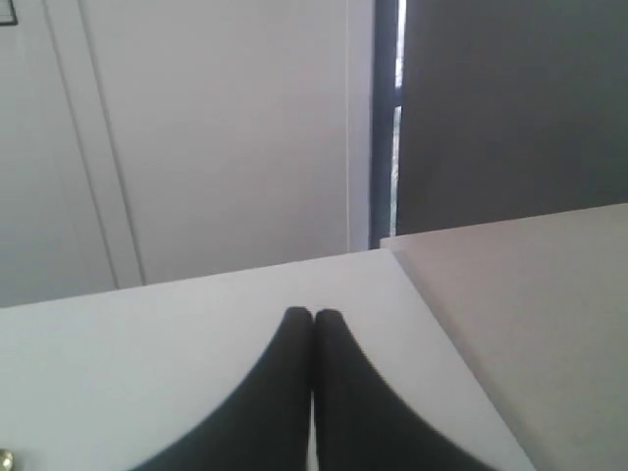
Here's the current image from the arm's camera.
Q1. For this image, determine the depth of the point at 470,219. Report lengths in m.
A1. 1.087 meters

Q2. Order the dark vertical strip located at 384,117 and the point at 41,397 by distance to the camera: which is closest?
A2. the point at 41,397

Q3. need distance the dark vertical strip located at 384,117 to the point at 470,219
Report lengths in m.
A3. 0.310 meters

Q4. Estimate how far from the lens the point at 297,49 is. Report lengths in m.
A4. 0.951 meters

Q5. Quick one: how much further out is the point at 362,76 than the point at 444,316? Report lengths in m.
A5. 0.306 meters

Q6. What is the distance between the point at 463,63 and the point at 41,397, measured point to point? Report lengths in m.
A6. 0.887 meters

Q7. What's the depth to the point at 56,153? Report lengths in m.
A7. 0.956 meters

